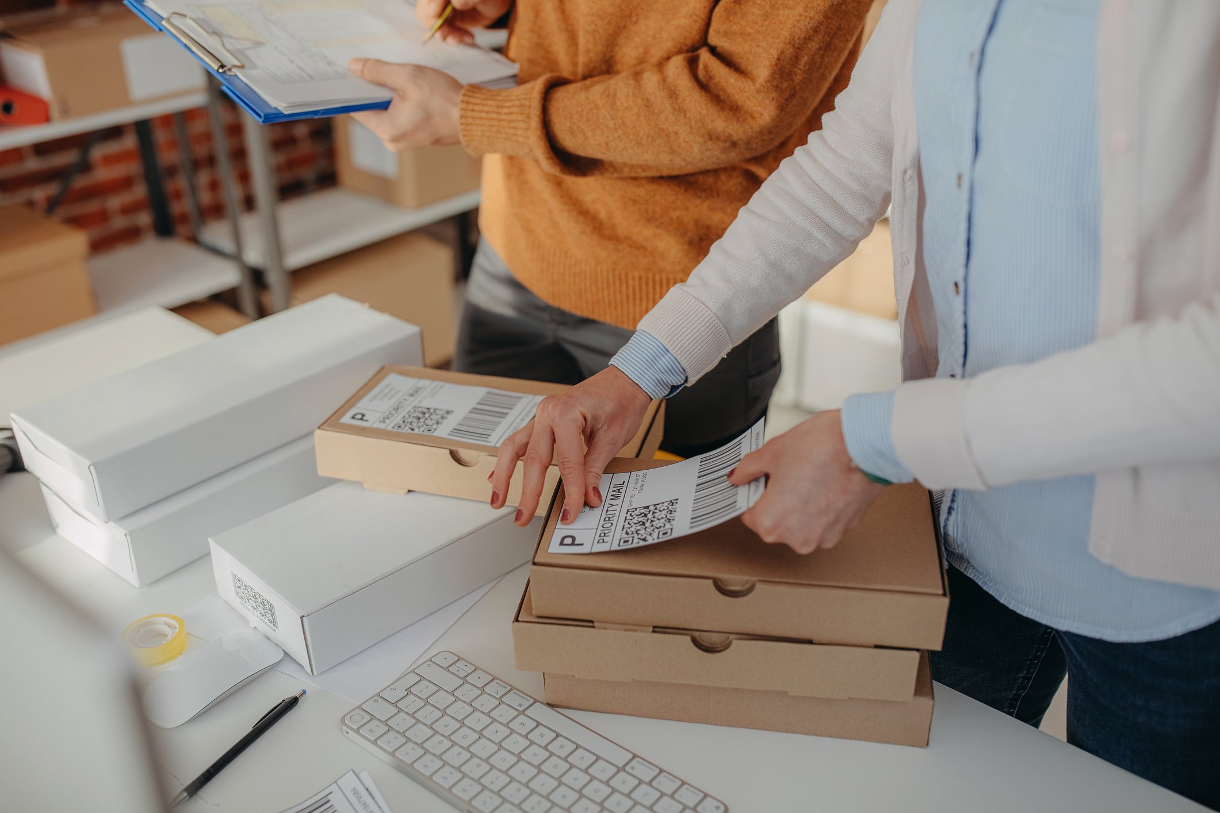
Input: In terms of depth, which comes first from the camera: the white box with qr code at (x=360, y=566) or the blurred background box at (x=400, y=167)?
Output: white box with qr code
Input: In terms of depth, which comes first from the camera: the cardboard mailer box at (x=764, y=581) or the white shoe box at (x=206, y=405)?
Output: cardboard mailer box
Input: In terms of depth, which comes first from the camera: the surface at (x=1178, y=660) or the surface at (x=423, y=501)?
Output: surface at (x=1178, y=660)
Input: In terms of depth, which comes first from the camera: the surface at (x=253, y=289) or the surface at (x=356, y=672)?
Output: surface at (x=356, y=672)
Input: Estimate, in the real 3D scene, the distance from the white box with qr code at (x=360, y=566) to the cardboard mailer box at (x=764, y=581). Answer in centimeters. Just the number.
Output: 30.9
